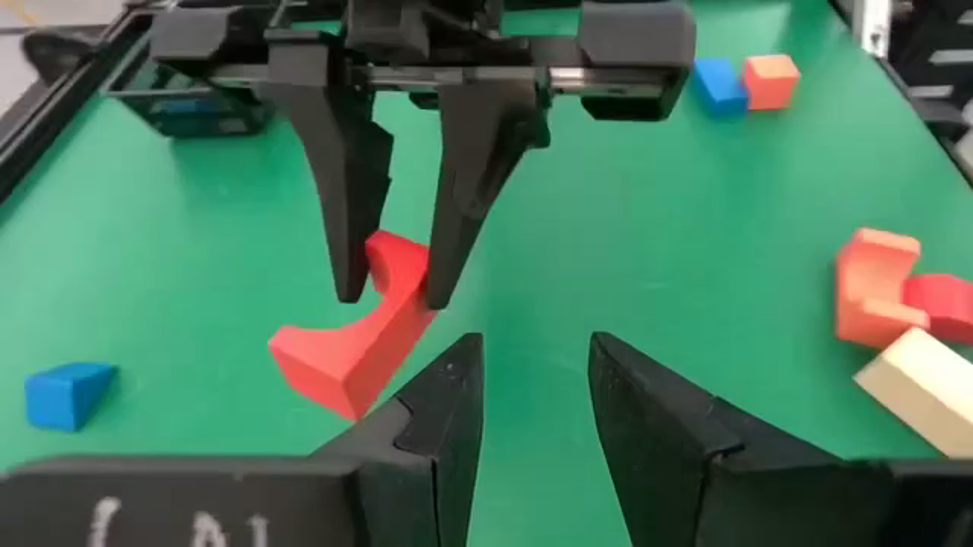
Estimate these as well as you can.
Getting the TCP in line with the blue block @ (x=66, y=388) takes 24.2 cm left and 9.1 cm down.
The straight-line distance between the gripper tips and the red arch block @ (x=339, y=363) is 7.1 cm.
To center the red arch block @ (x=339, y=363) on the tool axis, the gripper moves 5.7 cm left and 2.1 cm down.
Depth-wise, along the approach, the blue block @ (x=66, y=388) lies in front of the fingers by 13.2 cm.
